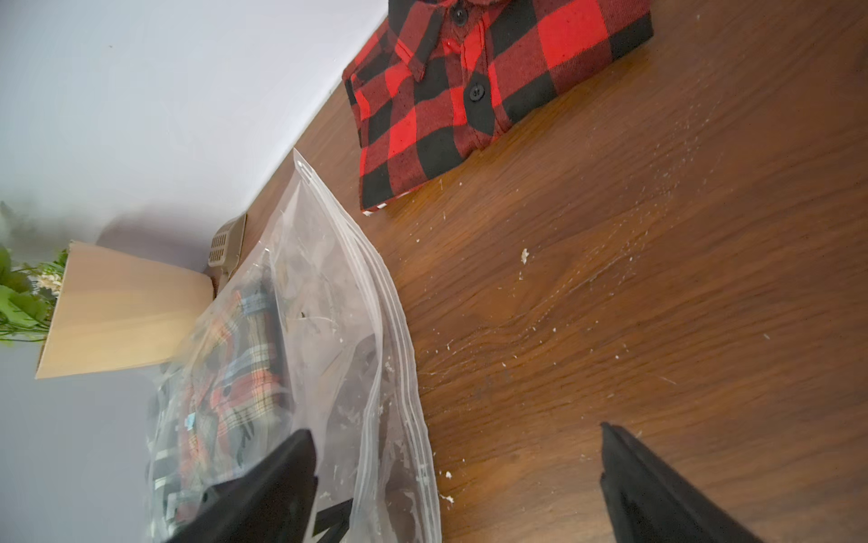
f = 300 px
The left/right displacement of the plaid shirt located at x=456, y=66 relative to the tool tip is 1.5 cm to the right.
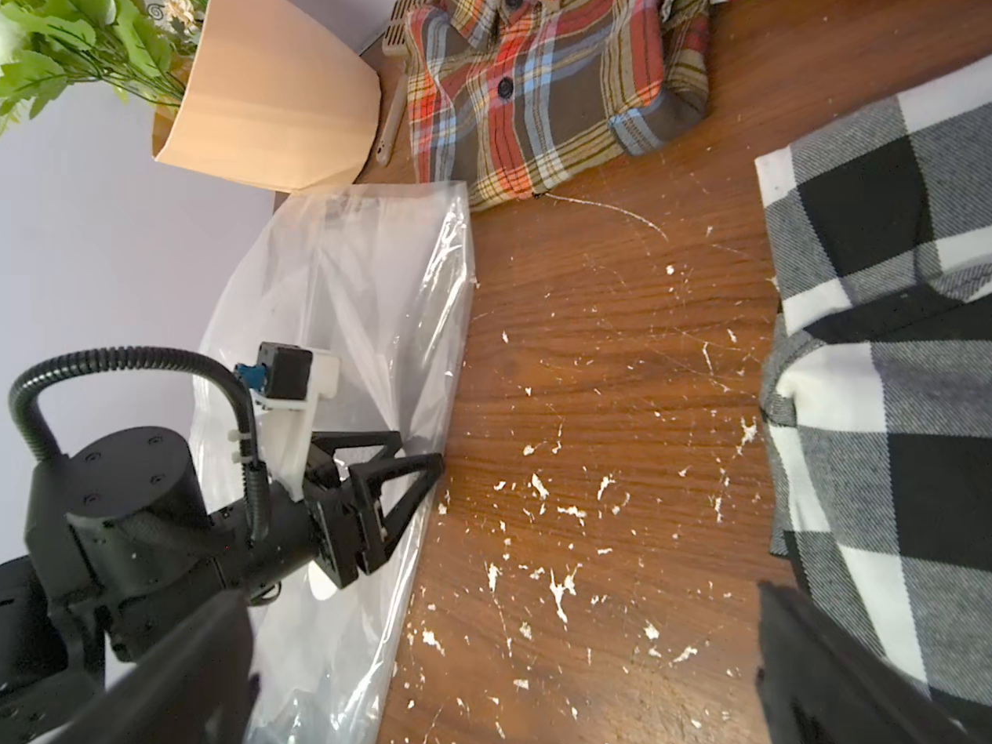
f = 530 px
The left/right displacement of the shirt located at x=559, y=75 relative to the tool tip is 5.8 cm to the right.
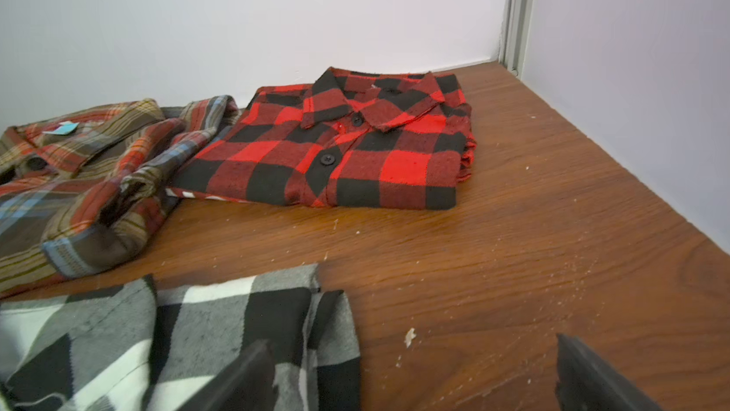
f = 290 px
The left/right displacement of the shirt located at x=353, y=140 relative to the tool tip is 4.8 cm to the left.
